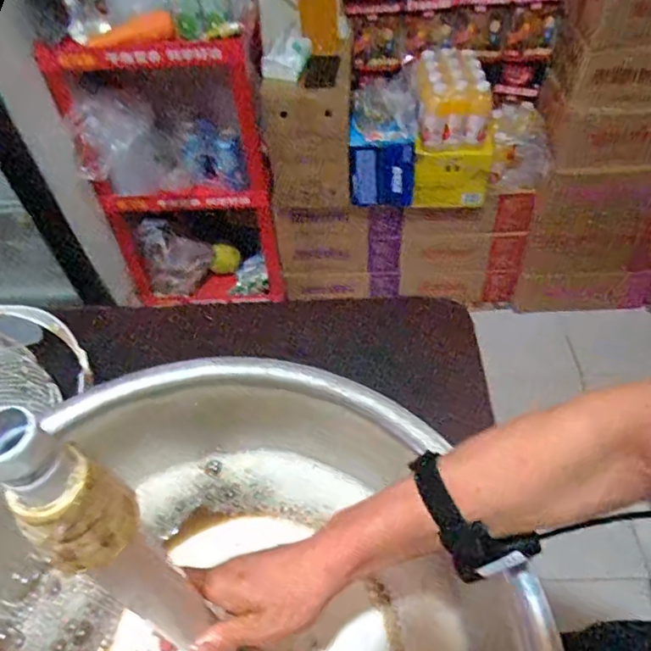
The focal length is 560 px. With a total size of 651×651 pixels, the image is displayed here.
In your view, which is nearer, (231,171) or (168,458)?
(168,458)

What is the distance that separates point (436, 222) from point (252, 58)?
66.6 centimetres

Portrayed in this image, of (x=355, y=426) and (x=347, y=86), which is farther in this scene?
(x=347, y=86)

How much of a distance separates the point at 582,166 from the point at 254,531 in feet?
4.307

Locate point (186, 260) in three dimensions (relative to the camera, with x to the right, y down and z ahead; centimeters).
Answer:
(-41.7, -19.4, 167.9)

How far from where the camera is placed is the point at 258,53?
1325 millimetres

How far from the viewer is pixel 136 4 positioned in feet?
3.887

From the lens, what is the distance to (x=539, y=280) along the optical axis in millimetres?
1755

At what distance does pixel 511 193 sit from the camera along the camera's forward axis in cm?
150.6

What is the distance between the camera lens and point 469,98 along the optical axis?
4.267ft

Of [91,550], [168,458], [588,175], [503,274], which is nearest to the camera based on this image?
[91,550]

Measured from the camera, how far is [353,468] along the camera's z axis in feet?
2.242

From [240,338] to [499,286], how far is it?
83.8 centimetres

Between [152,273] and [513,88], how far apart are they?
1116mm

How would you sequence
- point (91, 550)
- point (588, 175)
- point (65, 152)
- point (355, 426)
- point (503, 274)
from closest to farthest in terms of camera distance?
point (91, 550)
point (355, 426)
point (65, 152)
point (588, 175)
point (503, 274)

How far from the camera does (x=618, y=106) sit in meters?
1.342

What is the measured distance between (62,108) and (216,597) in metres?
1.221

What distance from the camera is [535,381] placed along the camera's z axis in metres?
2.058

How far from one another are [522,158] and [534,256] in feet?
1.144

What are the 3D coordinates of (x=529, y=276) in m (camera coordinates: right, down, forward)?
(0.635, -0.152, 1.749)

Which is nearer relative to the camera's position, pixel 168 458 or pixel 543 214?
pixel 168 458

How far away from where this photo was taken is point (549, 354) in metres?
1.988

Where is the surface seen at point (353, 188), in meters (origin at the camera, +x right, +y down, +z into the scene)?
(0.078, -0.374, 1.532)
